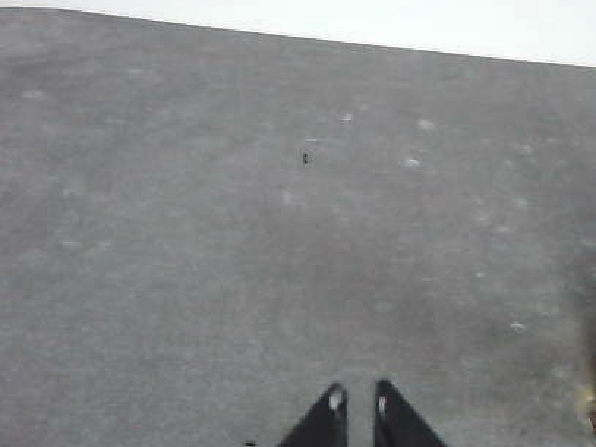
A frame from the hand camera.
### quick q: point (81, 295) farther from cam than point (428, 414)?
Yes

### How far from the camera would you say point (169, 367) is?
The camera is 29 centimetres from point (169, 367).

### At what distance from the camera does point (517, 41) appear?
Close to 69 centimetres.

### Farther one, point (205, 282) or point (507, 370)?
It's point (205, 282).

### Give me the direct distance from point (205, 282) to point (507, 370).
I'd say 15 centimetres.

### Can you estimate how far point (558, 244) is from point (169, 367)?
My estimate is 24 centimetres.

